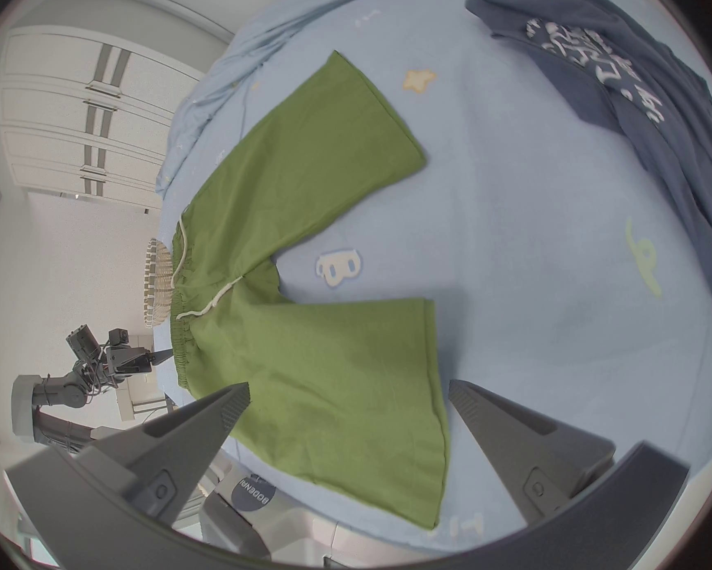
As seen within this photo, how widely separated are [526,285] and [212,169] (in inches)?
23.06

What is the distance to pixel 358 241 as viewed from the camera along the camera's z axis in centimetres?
17.8

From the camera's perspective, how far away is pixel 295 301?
215mm

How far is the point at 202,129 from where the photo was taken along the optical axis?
0.529 m

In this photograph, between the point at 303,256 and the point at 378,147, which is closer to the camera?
the point at 378,147

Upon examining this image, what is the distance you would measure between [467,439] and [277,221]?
25.9 centimetres

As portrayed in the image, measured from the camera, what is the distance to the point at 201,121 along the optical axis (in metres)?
0.494

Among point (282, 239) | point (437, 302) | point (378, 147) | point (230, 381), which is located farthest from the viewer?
point (230, 381)

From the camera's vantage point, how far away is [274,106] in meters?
0.271

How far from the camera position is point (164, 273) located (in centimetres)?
43.3

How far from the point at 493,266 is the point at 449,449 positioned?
12.6 centimetres

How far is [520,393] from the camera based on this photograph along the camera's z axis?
0.104 metres

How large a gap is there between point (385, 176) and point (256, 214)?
18.0cm

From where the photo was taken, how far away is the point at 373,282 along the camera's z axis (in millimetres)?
167

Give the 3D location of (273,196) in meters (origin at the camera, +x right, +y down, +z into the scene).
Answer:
(-0.101, -0.109, 0.237)

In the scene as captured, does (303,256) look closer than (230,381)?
Yes

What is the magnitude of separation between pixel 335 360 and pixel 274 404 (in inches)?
5.51

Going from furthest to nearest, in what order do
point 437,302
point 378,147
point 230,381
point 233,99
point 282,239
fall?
point 233,99 → point 230,381 → point 282,239 → point 378,147 → point 437,302

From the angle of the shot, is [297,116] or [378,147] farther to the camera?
[297,116]

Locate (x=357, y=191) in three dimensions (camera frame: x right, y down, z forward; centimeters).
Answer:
(0.1, -7.9, 16.9)

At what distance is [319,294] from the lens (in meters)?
0.199

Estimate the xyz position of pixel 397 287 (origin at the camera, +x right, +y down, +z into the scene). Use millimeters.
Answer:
(30, 2, 155)

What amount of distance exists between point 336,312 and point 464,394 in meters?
0.093
